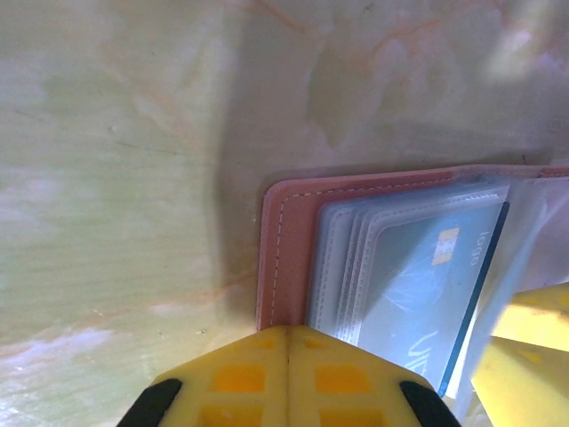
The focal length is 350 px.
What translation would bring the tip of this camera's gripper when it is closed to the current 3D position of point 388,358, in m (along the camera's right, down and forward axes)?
(0.032, 0.016, 0.014)

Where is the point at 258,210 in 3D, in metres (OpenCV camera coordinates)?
(-0.006, -0.001, 0.078)

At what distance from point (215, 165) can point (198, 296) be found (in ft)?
0.100

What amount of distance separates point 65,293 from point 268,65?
2.24 inches

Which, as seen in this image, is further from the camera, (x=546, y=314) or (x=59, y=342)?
(x=546, y=314)

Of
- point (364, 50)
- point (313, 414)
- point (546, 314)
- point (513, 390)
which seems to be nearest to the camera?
point (313, 414)

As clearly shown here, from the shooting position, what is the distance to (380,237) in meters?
0.087

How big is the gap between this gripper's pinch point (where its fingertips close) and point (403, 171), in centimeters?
5.2

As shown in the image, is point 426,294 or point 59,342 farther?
point 426,294

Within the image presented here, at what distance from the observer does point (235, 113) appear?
0.066 meters

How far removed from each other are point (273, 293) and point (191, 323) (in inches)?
0.80

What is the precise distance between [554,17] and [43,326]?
152 millimetres

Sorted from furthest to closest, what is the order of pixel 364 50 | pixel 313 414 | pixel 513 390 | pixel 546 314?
pixel 546 314 > pixel 513 390 > pixel 364 50 > pixel 313 414

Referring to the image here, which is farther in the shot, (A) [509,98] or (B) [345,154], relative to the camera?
(A) [509,98]

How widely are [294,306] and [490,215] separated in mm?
66

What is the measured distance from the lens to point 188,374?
6.6 centimetres

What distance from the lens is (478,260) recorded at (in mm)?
112

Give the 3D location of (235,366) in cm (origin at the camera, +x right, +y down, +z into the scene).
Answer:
(-1.0, 3.1, 7.1)

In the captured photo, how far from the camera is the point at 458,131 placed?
0.101 metres

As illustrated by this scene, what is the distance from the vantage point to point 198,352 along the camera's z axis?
8.5cm

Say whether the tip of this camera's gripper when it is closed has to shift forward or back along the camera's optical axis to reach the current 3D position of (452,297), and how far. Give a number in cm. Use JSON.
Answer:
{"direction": "forward", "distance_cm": 1.8}

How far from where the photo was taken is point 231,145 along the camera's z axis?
0.069m

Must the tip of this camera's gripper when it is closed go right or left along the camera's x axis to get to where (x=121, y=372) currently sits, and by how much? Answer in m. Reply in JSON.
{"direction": "left", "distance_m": 0.037}

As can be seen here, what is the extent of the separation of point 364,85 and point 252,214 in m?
0.038

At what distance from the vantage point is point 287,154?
0.076 m

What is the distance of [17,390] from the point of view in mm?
67

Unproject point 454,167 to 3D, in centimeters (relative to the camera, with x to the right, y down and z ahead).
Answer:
(5.2, -1.4, 10.5)
